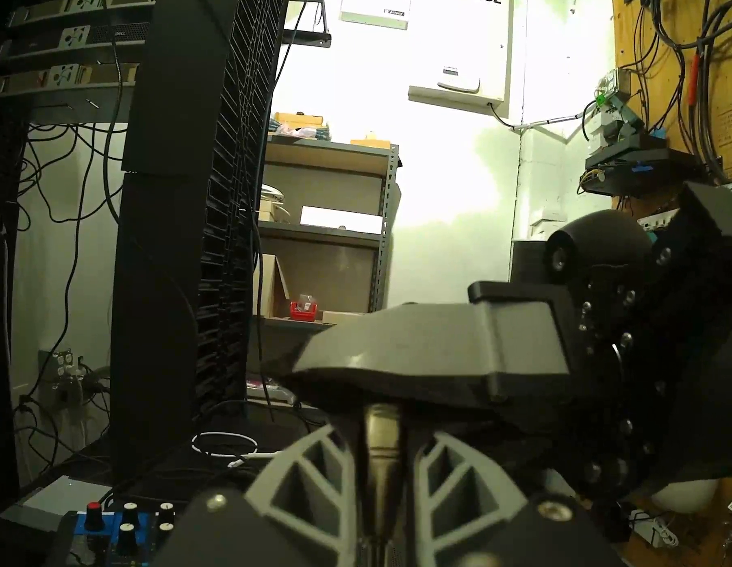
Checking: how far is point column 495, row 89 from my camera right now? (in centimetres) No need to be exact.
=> 189 centimetres from the camera.
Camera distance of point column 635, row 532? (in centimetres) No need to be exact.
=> Depth: 102 centimetres.
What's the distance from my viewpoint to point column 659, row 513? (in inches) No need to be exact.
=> 37 inches or so.
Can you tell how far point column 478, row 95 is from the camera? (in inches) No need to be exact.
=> Point column 478, row 95 sits about 74 inches away.
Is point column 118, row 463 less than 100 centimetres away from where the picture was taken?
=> yes
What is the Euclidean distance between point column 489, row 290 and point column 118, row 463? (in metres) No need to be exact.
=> My estimate is 0.71 metres.
